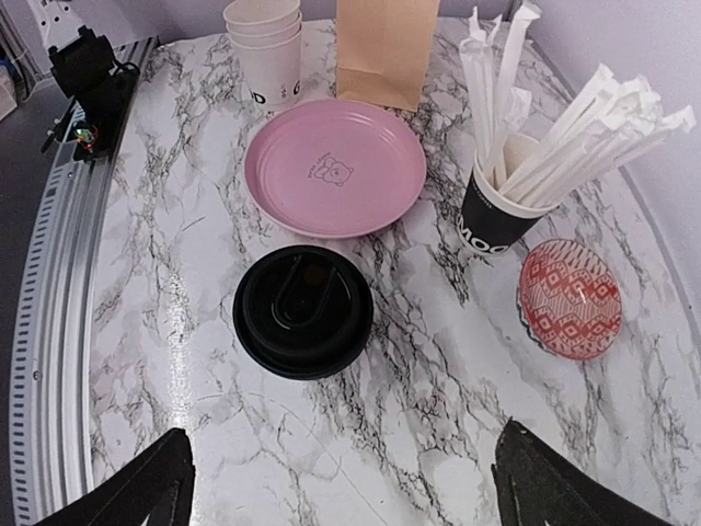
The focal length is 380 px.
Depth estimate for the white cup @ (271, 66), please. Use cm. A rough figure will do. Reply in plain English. Seen from the camera, the white cup @ (271, 66) lies at a depth of 40 centimetres.
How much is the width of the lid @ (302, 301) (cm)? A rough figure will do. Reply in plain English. A grasp on the lid @ (302, 301) requires a jaw opening of about 9 centimetres.
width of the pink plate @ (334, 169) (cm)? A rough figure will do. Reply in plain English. The breadth of the pink plate @ (334, 169) is about 20 centimetres.
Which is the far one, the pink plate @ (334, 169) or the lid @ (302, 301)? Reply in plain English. Between the pink plate @ (334, 169) and the lid @ (302, 301), the more distant from the lens is the pink plate.
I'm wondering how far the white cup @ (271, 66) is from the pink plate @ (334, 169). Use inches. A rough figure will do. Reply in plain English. The distance from the pink plate @ (334, 169) to the white cup @ (271, 66) is 6 inches.
